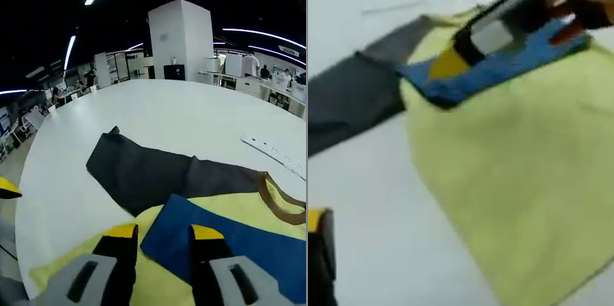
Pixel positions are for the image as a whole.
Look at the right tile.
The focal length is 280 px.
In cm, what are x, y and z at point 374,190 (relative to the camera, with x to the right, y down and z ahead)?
(-7.3, 3.3, 22.5)

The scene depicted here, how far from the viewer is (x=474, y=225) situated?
210mm

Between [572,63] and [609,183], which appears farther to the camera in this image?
[572,63]

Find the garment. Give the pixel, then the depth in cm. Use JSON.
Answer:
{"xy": [560, 141], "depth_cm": 26.1}

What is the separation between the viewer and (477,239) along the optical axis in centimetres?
20.2

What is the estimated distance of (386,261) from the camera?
0.188m

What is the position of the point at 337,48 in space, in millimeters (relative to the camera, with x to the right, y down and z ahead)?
(-190, -146, 363)

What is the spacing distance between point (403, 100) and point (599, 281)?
0.838 ft

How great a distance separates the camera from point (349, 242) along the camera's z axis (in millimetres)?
194

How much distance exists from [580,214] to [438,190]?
11.9 cm

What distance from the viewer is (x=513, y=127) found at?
0.273 metres

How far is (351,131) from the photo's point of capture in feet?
0.863

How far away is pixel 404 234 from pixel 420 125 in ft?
0.370

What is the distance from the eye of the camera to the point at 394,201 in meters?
0.220

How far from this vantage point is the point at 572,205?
0.713 feet

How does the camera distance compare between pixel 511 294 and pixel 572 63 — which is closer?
pixel 511 294

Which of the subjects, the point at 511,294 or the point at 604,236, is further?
the point at 604,236

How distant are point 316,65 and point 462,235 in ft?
0.986
